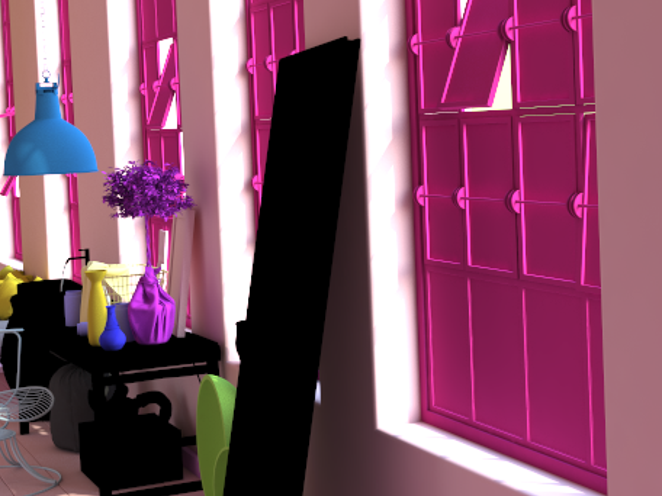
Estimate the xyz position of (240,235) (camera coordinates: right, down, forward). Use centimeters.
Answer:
(-47, -7, 665)

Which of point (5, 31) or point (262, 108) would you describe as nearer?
point (262, 108)

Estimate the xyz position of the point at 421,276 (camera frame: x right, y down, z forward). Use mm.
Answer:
(354, 109, 5025)

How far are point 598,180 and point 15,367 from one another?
584 centimetres

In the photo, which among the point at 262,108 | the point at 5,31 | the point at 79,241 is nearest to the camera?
the point at 262,108

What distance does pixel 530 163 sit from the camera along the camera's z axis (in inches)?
168

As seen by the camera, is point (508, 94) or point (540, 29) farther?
point (508, 94)

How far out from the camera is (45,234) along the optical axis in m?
10.6

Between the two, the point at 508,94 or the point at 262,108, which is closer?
the point at 262,108

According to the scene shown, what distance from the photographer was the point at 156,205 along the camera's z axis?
659 cm

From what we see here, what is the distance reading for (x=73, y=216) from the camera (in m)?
10.6

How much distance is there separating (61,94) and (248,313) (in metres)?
5.49

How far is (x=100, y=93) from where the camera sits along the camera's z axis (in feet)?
28.3

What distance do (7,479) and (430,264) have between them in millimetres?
3404

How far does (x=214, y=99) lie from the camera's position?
6.55 m

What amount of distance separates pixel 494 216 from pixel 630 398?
1.15 meters

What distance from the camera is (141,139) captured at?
8.50 metres

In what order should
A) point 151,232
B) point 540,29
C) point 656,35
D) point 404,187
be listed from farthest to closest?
point 151,232, point 404,187, point 540,29, point 656,35

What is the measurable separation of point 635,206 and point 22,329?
4915 mm

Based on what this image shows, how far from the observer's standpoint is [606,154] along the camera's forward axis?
11.6ft

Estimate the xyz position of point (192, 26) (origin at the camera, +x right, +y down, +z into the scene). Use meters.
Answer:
(-0.73, -1.17, 6.75)

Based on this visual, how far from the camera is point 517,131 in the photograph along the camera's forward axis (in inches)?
170

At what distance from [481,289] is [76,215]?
6.46 metres
